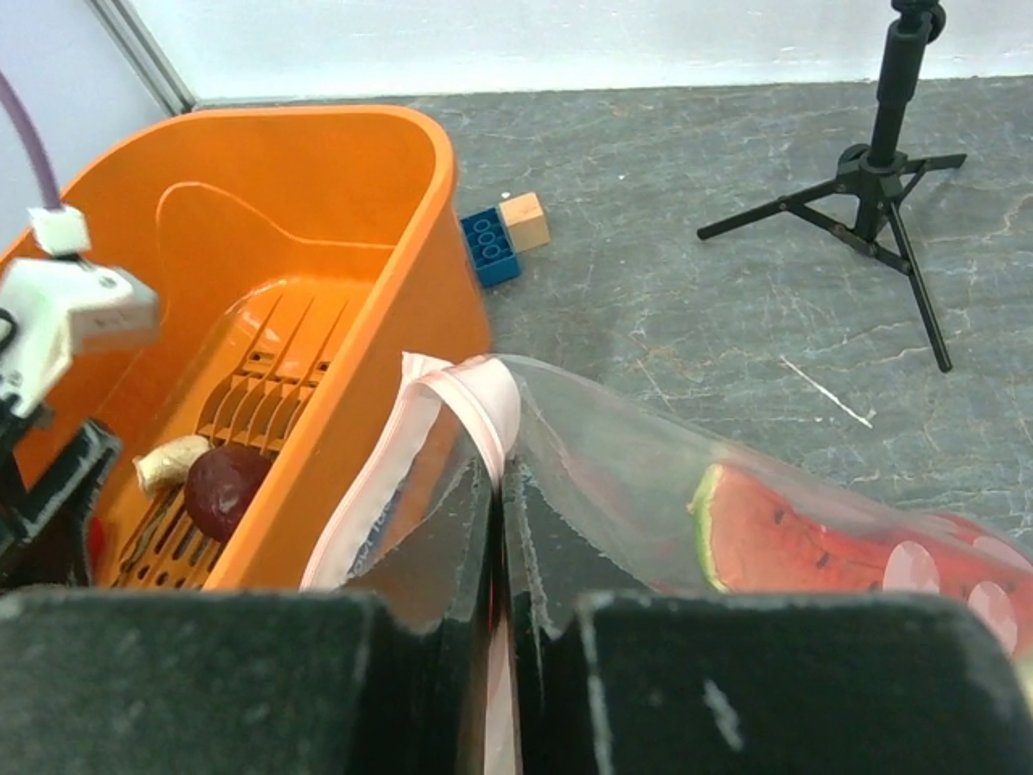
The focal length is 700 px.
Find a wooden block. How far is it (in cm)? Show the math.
Position in the image: (520, 210)
Endpoints: (515, 197), (535, 248)
Span in the image = √((535 − 515)² + (248 − 197)²) = 55 px
Real span ≈ 4.1 cm
Depth = focal length × real span ÷ span in the image = 700 × 4.1 ÷ 55 = 52.2 cm
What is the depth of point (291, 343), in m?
0.52
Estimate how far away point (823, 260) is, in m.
0.47
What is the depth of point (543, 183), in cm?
58.9
